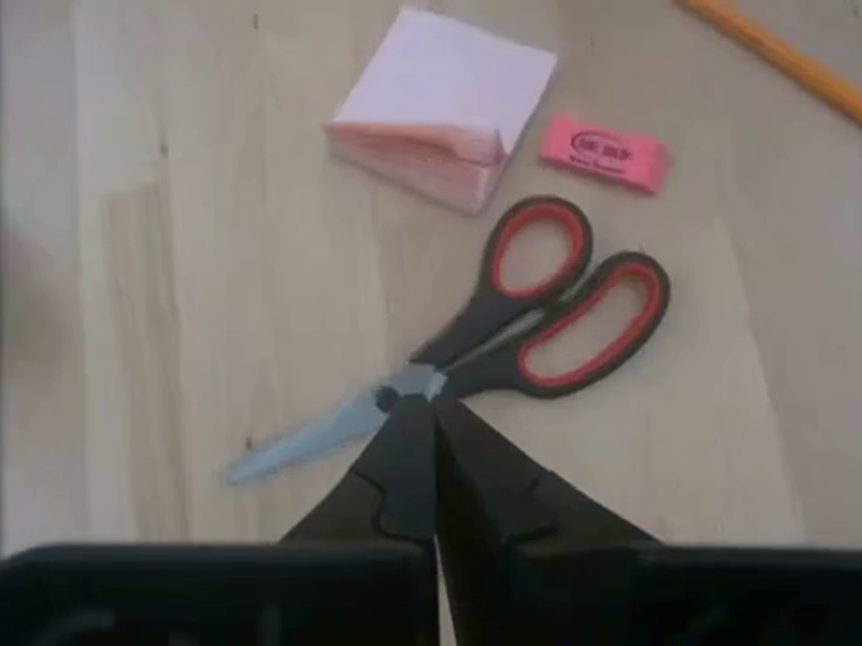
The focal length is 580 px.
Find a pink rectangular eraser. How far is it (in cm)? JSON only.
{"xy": [624, 158], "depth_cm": 23.4}
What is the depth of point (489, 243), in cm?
23.9
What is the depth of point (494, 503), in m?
0.064
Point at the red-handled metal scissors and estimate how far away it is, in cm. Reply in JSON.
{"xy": [455, 368], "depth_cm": 23.2}
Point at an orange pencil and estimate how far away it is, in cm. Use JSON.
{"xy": [794, 63], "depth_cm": 23.3}
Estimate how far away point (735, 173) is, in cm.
23.3
